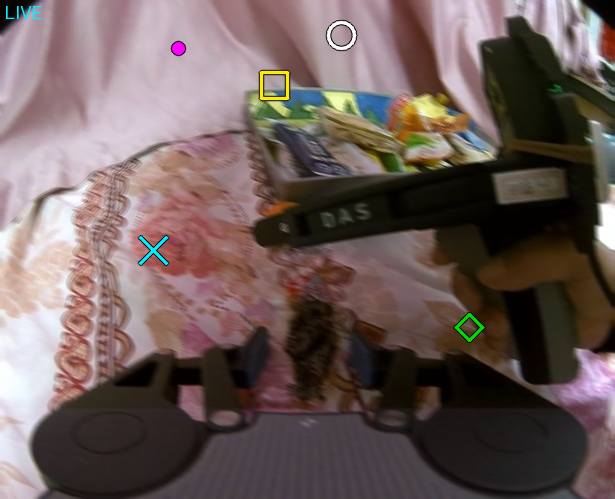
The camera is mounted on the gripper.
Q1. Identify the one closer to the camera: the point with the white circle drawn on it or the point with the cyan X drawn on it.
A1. Closer: the point with the cyan X drawn on it

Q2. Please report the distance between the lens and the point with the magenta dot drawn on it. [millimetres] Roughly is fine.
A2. The depth is 307 mm.

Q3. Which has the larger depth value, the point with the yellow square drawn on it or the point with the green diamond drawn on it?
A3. Probably the point with the yellow square drawn on it.

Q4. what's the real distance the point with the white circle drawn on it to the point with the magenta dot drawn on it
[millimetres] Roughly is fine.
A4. approx 250 mm

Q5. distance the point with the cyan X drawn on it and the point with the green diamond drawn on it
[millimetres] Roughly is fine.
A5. Close to 228 mm.

